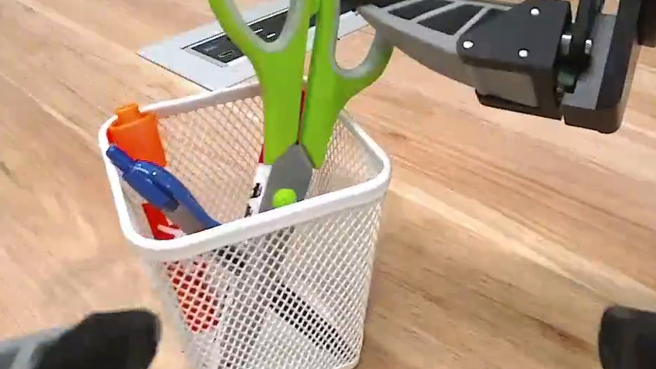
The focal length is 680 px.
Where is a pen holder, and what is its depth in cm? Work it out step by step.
Location: (266, 295)
Endpoints: (150, 276), (388, 182)
Size in pixels = sqrt((388 - 150)**2 + (276 - 182)**2) = 256 px
Real size ~ 9.2 cm
Depth = focal length * real size / size in pixels = 680 * 9.2 / 256 = 24.4 cm
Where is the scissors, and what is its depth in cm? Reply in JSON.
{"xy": [304, 111], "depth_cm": 26.7}
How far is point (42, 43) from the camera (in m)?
0.63
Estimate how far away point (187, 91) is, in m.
0.54
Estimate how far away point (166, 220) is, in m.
0.26
